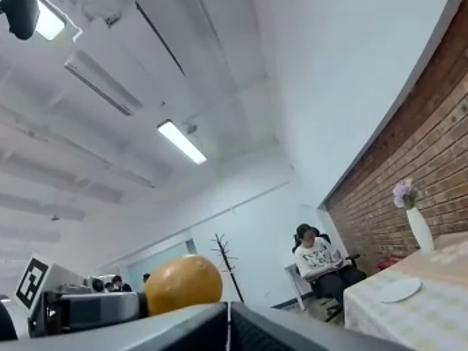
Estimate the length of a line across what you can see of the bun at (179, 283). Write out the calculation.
Real size ≈ 6.8 cm
Endpoints: (142, 291), (221, 275)
Size in pixels = √((221 − 142)² + (291 − 275)²) = 81 px
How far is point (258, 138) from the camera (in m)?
3.957
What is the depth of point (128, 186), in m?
4.616
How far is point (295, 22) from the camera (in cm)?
110.9
